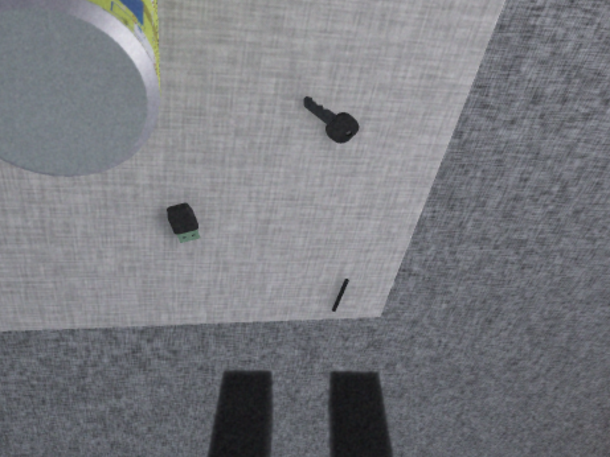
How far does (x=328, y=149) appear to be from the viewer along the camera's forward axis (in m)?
0.372

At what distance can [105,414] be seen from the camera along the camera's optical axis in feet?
5.472

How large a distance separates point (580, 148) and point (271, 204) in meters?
1.140

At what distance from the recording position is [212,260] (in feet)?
1.369

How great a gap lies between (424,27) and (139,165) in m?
0.181

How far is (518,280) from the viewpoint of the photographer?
5.291 feet

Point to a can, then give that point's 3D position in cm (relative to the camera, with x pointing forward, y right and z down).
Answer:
(57, 53), at (17.8, -7.4, -5.2)

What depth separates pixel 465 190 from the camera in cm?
134.6

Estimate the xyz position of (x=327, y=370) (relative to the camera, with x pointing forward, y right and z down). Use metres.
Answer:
(1.733, 0.067, 0.422)

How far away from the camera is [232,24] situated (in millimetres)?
307

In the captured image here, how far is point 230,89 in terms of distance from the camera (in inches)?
13.05

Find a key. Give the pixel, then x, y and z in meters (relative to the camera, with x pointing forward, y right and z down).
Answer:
(334, 122), at (0.356, 0.017, -0.064)

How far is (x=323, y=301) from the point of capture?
47.2cm

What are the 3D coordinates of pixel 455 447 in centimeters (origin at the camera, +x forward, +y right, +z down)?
(226.3, 58.7, 85.2)

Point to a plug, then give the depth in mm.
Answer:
(183, 222), 379 mm
